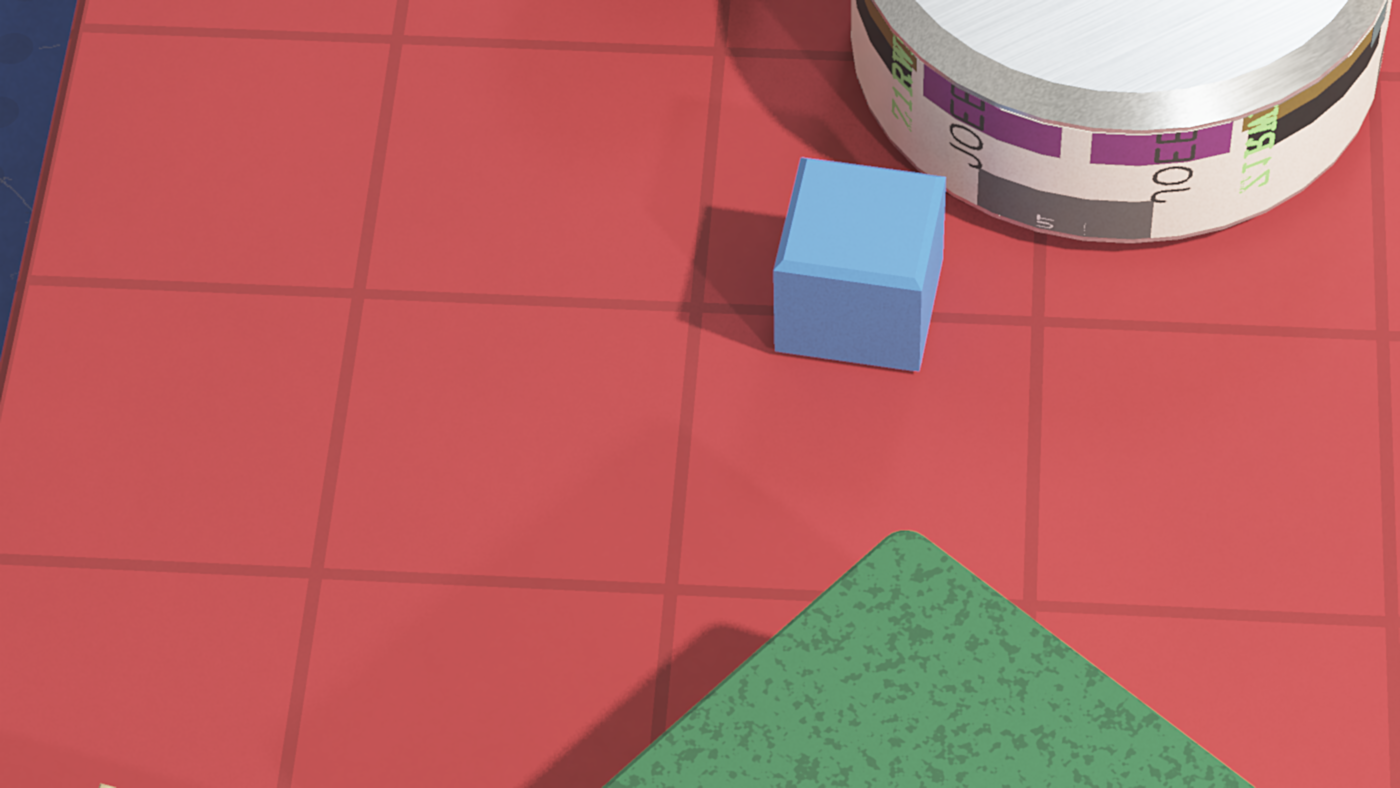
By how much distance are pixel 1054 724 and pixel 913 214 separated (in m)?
0.103

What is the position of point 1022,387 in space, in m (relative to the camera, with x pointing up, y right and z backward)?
(0.001, 0.049, -0.642)

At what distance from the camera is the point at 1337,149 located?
65.9 centimetres

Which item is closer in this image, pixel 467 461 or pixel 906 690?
pixel 906 690

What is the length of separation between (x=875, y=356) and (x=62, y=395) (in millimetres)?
125

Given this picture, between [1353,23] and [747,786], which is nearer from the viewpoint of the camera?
[747,786]

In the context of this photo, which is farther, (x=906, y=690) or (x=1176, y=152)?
(x=1176, y=152)

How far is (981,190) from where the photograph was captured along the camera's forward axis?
65.4cm

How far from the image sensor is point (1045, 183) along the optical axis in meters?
0.645

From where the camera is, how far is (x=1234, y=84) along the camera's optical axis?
2.074 feet

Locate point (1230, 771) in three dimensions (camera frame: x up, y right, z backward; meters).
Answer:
(-0.050, 0.070, -0.556)

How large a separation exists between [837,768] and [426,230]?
14.3 cm

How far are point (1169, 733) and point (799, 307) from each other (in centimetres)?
10.7

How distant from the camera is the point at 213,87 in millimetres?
682

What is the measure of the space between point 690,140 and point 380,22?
57 mm

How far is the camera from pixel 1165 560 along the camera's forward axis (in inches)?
24.50

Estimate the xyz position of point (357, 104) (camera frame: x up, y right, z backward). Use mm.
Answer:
(47, -55, -679)

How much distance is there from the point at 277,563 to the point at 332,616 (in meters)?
0.013

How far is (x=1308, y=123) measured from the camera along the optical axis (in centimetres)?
64.5

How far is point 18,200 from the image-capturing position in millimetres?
1553

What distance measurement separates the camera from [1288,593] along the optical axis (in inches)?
24.34
